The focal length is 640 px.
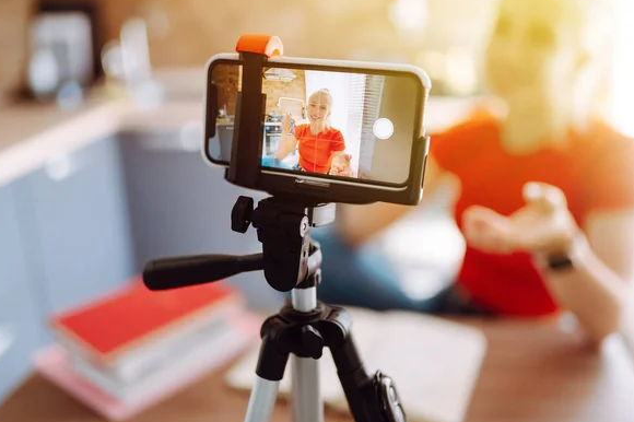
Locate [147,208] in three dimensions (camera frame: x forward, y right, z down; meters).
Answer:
(2.29, -0.61, -0.01)

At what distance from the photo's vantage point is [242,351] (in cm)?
102

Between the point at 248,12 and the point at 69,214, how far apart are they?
99 cm

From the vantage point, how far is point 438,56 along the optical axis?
7.49ft

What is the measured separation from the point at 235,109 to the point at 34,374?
0.64 m

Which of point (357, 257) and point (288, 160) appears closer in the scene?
point (288, 160)

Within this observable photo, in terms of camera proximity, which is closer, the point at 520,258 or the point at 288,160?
the point at 288,160

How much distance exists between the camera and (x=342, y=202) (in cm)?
57

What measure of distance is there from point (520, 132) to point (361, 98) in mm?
905

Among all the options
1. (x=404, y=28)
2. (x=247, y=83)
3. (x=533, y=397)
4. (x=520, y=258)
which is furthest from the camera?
(x=404, y=28)

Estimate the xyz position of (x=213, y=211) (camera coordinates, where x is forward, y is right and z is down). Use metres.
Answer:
(2.23, -0.36, 0.00)

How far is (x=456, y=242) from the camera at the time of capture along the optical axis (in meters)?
1.98

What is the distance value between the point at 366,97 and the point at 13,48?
2.14 meters

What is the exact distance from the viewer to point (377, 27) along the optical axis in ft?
7.69

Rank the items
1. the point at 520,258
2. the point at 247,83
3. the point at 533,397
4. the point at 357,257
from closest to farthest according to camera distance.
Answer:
the point at 247,83, the point at 533,397, the point at 520,258, the point at 357,257

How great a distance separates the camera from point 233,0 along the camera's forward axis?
7.88ft

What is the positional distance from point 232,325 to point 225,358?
0.09 metres

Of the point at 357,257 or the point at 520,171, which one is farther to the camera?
the point at 357,257

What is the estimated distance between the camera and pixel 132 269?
239 centimetres

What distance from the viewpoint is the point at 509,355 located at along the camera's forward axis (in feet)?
3.25

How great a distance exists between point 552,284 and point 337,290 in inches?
21.8

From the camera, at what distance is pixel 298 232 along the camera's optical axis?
556 mm

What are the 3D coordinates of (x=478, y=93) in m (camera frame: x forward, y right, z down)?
(2.20, 0.55, -0.40)
